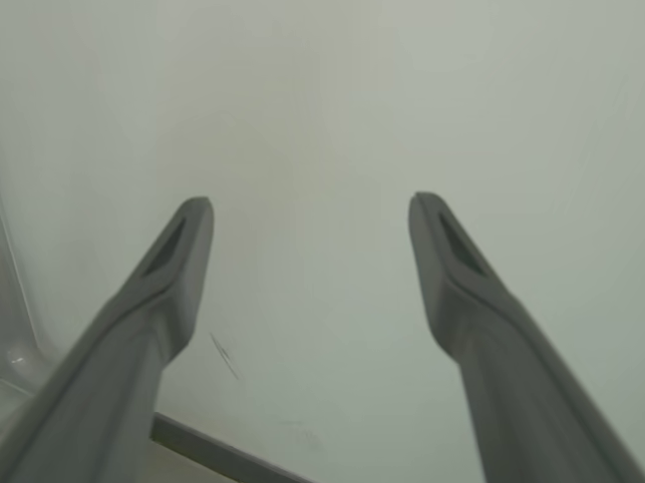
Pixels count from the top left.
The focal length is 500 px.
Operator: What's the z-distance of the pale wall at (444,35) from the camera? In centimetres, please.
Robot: It's 29 cm away.
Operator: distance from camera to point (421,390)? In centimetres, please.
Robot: It's about 41 cm away.
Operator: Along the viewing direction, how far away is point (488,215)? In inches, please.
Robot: Somewhere near 13 in.
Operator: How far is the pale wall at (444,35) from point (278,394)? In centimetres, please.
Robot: approx 36 cm
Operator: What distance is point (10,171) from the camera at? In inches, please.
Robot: About 22 in from the camera.
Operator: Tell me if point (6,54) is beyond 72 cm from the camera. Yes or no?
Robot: No
